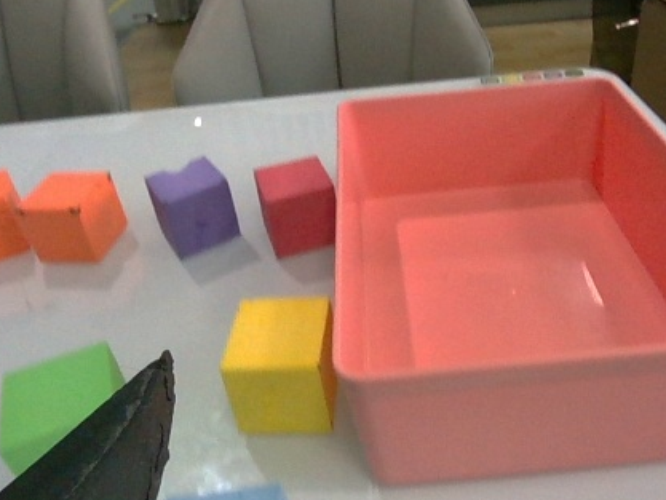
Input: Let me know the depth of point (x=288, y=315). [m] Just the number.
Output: 0.406
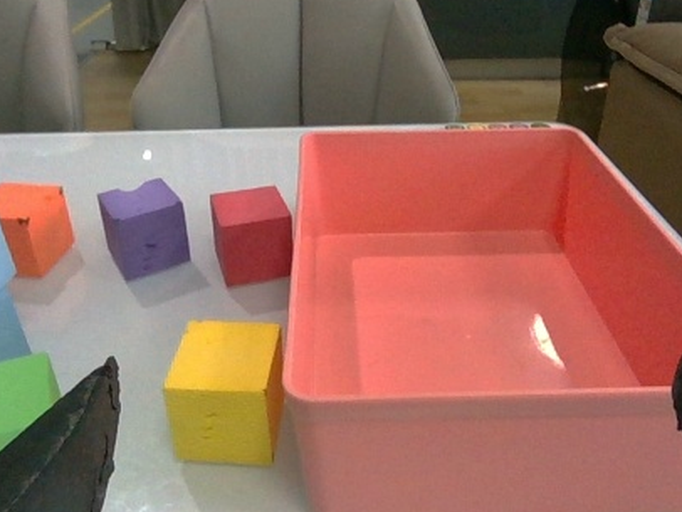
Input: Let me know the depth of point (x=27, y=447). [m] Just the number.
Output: 0.079
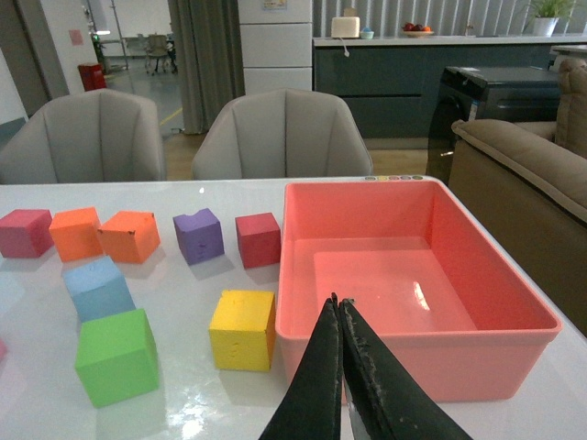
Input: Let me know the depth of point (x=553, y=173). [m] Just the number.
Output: 1.095
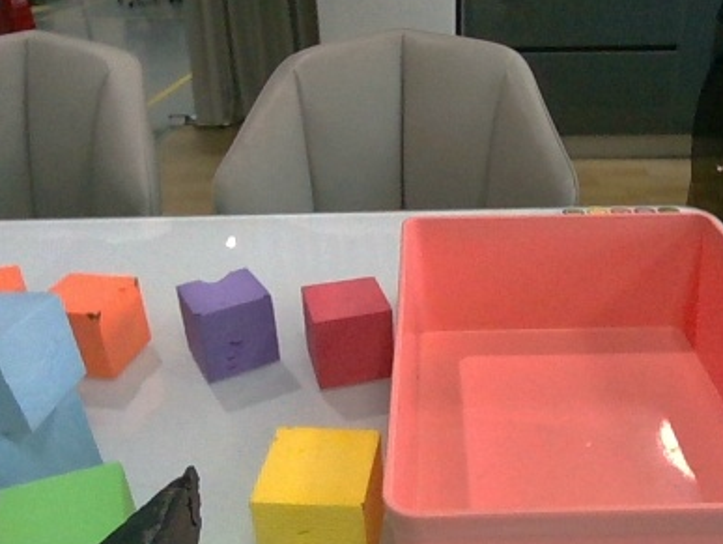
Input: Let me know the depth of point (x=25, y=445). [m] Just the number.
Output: 0.448
